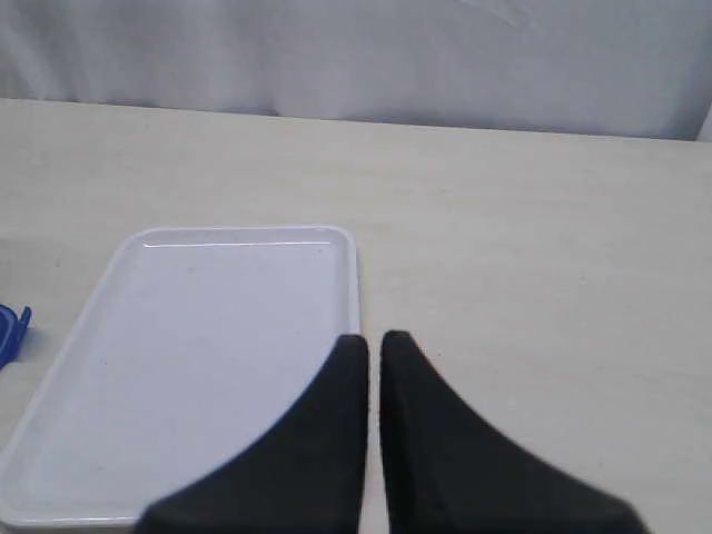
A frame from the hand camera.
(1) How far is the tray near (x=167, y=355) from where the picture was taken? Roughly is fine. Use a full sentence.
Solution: Relative to the camera, the tray near (x=167, y=355) sits at a depth of 0.38 m.
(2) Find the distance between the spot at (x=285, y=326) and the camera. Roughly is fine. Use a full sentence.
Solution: The estimated depth of the spot at (x=285, y=326) from the camera is 0.40 m.
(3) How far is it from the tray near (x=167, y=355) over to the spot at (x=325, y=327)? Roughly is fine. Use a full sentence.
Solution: The real-world distance between the tray near (x=167, y=355) and the spot at (x=325, y=327) is approximately 0.11 m.
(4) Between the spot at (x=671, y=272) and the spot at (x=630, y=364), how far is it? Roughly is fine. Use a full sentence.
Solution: Between the spot at (x=630, y=364) and the spot at (x=671, y=272), the distance is 0.12 m.
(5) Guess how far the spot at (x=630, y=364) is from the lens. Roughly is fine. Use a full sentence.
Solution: The distance from the camera to the spot at (x=630, y=364) is 0.37 m.
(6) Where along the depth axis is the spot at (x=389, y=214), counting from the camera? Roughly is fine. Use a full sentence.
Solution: In this image, the depth of the spot at (x=389, y=214) is roughly 0.53 m.
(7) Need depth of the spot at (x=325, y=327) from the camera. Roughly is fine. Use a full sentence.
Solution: The distance between the lens and the spot at (x=325, y=327) is 0.40 m.
